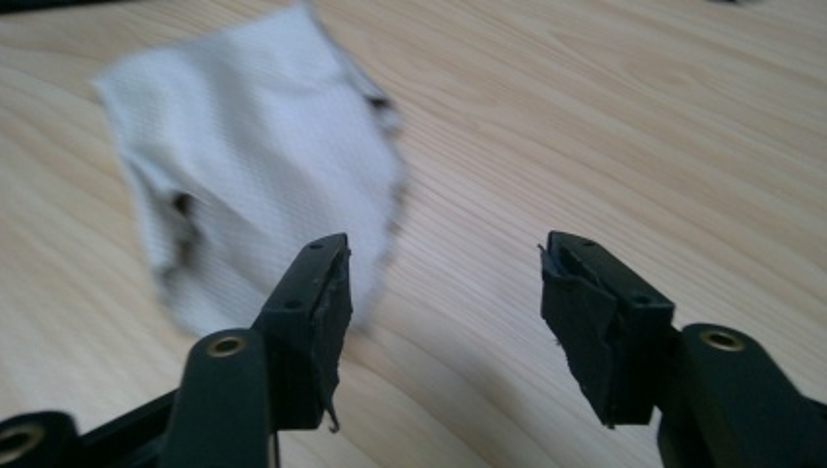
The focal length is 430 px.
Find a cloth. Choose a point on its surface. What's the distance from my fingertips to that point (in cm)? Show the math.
Where the fingertips would meet: at (446, 258), depth ~ 11.2 cm
Cloth: at (254, 164), depth ~ 17.4 cm
Forward = object depth - fingertip depth = 17.4 - 11.2 = 6.2 cm
Right of the fingertips ~ -7.4 cm
Down from the fingertips ~ -3.5 cm
Distance = sqrt(forward**2 + right**2 + down**2) = sqrt(6.2**2 + (-7.4)**2 + (-3.5)**2) = 10.3 cm
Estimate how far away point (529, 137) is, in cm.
17.8
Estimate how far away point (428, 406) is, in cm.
12.3
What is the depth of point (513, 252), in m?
0.149
